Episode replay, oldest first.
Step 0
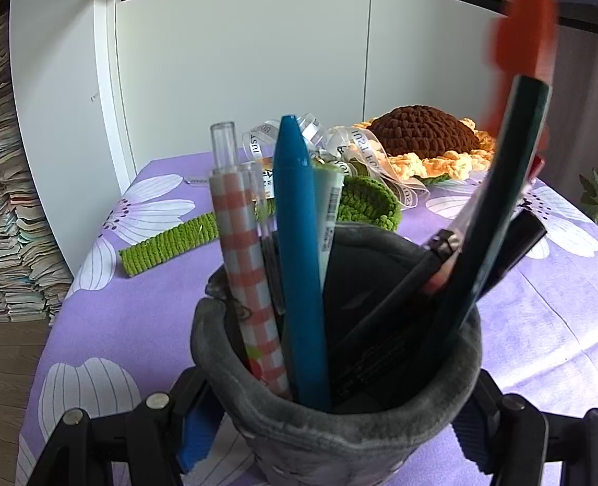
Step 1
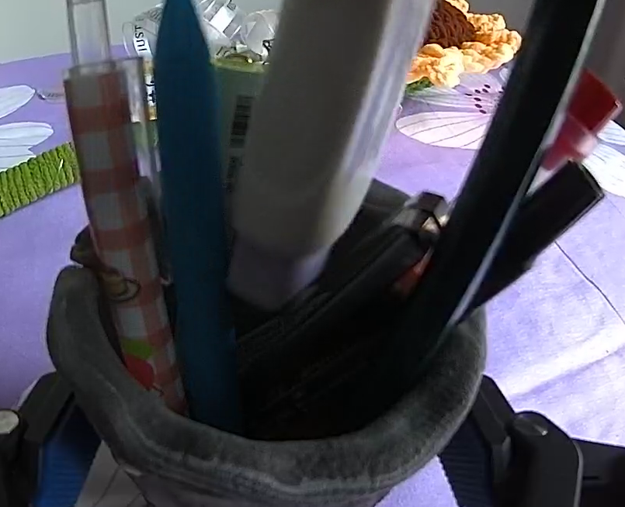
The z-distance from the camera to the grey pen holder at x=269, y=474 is 0.057 m.
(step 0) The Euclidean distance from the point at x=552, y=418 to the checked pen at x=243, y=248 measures 0.095 m.
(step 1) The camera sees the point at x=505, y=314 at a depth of 0.204 m.
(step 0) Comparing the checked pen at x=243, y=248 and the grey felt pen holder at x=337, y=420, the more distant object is the checked pen.
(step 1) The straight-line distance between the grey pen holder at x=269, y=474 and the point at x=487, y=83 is 0.429 m.
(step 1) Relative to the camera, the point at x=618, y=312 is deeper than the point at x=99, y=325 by 0.137 m.
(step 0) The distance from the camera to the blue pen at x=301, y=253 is 0.076 m.
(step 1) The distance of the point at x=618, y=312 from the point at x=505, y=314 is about 0.069 m.
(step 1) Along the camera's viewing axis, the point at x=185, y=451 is 0.058 m out.
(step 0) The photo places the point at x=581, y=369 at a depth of 0.137 m.
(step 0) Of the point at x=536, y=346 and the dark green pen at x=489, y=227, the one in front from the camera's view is the dark green pen at x=489, y=227.
